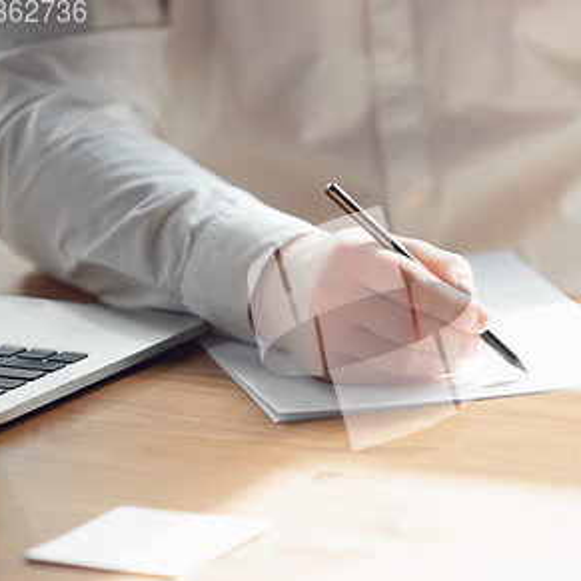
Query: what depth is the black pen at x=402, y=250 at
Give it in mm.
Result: 660 millimeters.
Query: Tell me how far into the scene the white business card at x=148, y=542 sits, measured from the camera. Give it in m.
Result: 0.534 meters.
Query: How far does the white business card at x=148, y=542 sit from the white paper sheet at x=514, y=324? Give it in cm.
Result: 26.1 centimeters.
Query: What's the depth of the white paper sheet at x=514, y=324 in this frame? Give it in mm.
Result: 732 millimeters.
